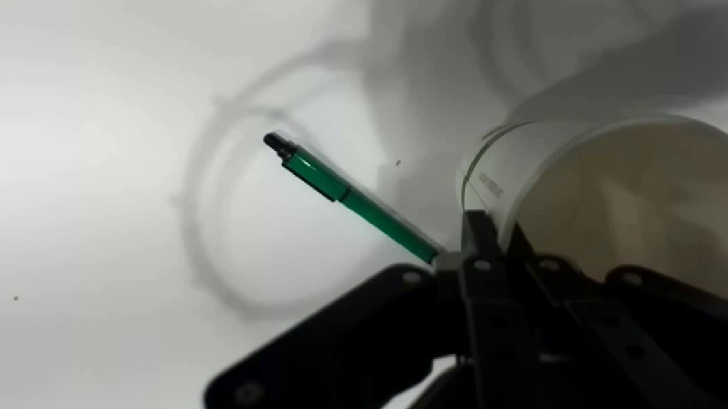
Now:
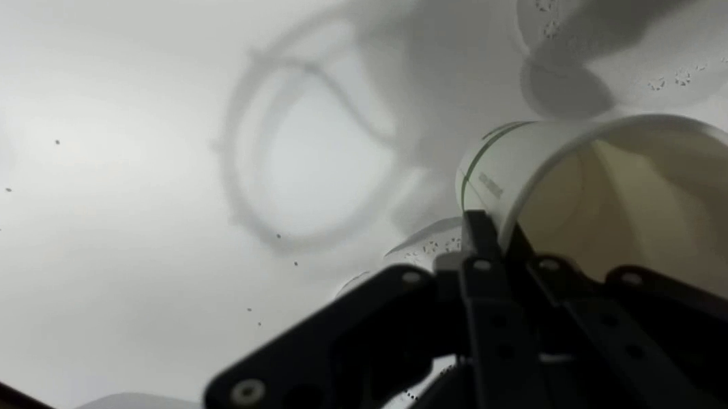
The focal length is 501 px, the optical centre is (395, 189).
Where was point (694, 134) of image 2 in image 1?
moved
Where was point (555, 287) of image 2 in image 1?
on the gripper
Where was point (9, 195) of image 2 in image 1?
out of view
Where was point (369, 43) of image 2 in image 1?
hidden
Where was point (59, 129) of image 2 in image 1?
[20, 294]
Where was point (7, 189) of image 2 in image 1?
out of view
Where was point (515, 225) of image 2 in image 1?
on the gripper
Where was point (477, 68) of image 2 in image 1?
hidden
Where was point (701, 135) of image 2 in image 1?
moved
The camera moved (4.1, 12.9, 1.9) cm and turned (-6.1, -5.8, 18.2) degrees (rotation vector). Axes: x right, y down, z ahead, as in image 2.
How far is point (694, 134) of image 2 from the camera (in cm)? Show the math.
Match in image 1: it moved, so can't triangulate
Depth ≈ 15.3 cm
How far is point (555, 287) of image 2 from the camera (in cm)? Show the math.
Match in image 1: it moves with the camera, so can't triangulate
Depth ≈ 11.8 cm
